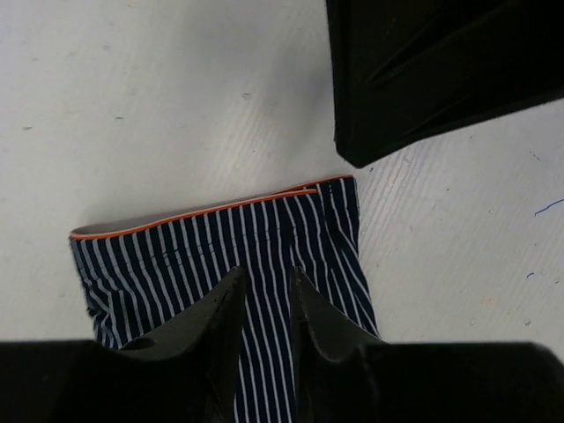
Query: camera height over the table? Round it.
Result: 0.20 m
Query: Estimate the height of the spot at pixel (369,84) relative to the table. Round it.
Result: 0.10 m
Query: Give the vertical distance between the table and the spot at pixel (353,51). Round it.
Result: 0.11 m
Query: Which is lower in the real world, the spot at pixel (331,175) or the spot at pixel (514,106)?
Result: The spot at pixel (331,175)
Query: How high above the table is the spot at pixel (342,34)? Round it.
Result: 0.11 m
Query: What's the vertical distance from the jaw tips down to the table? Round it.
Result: 0.06 m
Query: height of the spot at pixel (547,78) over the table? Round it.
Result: 0.13 m
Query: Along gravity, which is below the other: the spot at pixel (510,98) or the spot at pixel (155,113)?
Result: The spot at pixel (155,113)
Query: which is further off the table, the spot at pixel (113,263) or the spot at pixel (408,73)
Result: The spot at pixel (408,73)
